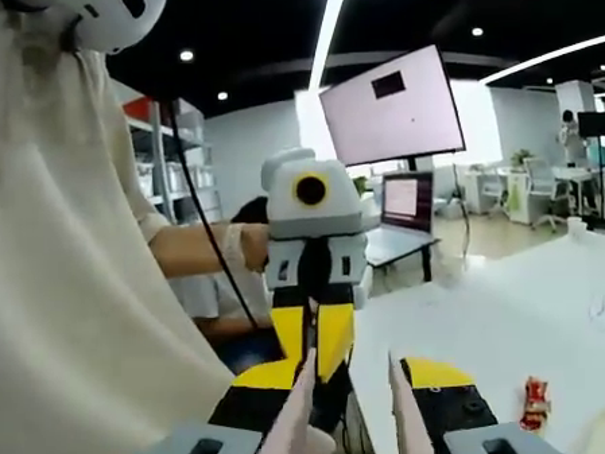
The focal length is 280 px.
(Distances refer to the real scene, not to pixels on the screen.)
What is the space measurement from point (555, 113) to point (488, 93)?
1.945 meters

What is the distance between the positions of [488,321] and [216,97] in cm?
462.9

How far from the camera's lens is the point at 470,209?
429.1cm

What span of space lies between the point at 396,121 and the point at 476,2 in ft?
9.608

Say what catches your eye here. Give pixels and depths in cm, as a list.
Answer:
- wrapped food (535, 403): 25.1 cm

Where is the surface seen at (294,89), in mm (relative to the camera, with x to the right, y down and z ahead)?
(-207, -2302, 4417)

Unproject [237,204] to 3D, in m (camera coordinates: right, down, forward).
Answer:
(-1.078, -0.373, 4.636)

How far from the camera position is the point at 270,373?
9.3 cm

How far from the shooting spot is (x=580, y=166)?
2.582 meters

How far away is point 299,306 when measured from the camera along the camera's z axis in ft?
0.639

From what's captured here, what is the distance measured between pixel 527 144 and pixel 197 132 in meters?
5.841

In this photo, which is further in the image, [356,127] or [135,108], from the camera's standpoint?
[135,108]

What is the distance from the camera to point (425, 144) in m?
0.841

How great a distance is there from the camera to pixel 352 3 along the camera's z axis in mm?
2358

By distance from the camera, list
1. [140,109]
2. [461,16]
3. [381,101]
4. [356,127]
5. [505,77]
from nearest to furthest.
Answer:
[381,101] → [356,127] → [140,109] → [461,16] → [505,77]

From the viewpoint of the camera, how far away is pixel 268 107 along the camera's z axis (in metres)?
4.466

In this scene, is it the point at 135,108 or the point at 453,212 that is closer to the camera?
the point at 135,108

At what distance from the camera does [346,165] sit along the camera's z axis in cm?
118.7
